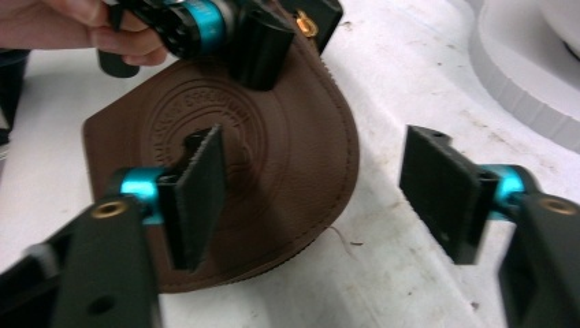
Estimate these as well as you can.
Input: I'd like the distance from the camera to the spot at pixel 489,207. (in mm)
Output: 64 mm
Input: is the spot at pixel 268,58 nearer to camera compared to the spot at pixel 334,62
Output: yes
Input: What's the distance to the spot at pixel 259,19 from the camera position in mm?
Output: 86 mm
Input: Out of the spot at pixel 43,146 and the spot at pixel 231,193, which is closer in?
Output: the spot at pixel 231,193
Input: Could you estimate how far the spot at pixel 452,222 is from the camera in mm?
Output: 69 mm
